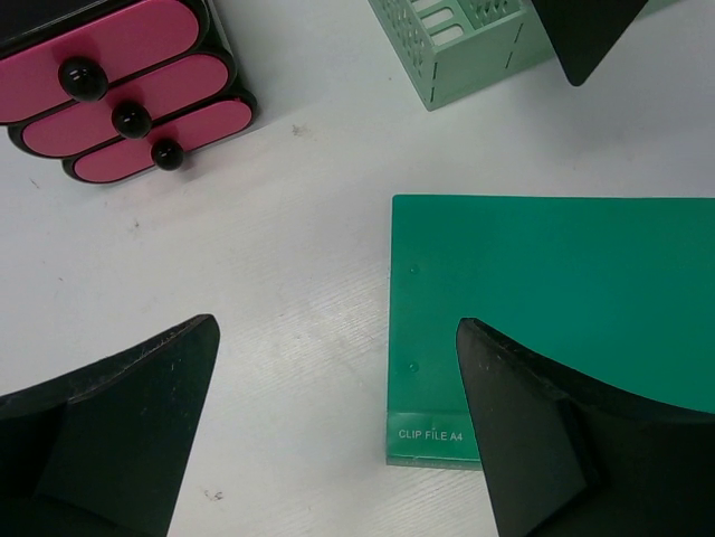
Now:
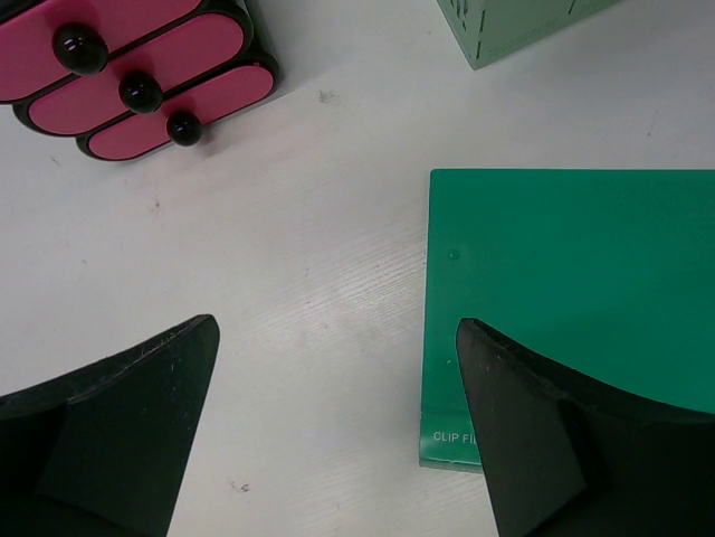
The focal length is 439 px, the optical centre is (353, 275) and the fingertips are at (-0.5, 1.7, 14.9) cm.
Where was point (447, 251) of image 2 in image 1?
[408, 266]
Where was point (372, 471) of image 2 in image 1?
[342, 471]
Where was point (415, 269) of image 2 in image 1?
[379, 283]
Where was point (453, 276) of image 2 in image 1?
[414, 289]
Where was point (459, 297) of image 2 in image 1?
[421, 307]
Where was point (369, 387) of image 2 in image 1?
[339, 392]
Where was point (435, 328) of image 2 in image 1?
[399, 336]
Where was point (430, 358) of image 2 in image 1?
[395, 363]
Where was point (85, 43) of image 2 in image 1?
[88, 74]
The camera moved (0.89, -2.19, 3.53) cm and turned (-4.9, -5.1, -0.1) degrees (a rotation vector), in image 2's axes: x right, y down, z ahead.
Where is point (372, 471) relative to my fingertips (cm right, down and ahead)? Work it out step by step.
Match in image 1: (342, 471)
Lens distortion: small
Corrected for the turn = (342, 471) rotated by (4.9, 5.1, 0.1) degrees = (381, 428)
Disparity in y = 428 - 471 = -43 px
Pixels from centre = 428 - 275 = 153 px
Depth = (focal length * move down - pixels from centre * move ahead) / disparity = (439 * (-2.19) - 153 * 3.53) / (-43) = (-961.41 - 540.09) / (-43) = -1501.5 / (-43) = 34.9 cm
Right of the camera = (x - centre x) * depth / focal length = (372 - 353) * 34.9 / 439 = 1.5 cm
Down from the camera = (y - centre y) * depth / focal length = (471 - 275) * 34.9 / 439 = 15.6 cm
Offset = (right, down, depth) - fingertips = (1.5, 15.6, 34.9) - (-0.5, 1.7, 14.9) = (2.0, 13.9, 20.0) cm
Between the fingers? no
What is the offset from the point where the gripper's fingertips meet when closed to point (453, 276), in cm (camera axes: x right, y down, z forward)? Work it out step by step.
Match in image 1: (414, 289)
Lens distortion: small
Corrected for the turn = (414, 289) rotated by (4.9, 5.1, 0.1) degrees = (455, 251)
Disparity in y = 251 - 276 = -25 px
Pixels from centre = 251 - 275 = -24 px
Depth = (focal length * move down - pixels from centre * move ahead) / disparity = (439 * (-2.19) - (-24) * 3.53) / (-25) = (-961.41 - (-84.72)) / (-25) = -876.69 / (-25) = 35.1 cm
Right of the camera = (x - centre x) * depth / focal length = (453 - 353) * 35.1 / 439 = 8.0 cm
Down from the camera = (y - centre y) * depth / focal length = (276 - 275) * 35.1 / 439 = 0.1 cm
Offset = (right, down, depth) - fingertips = (8.0, 0.1, 35.1) - (-0.5, 1.7, 14.9) = (8.5, -1.6, 20.2) cm
Between the fingers? no
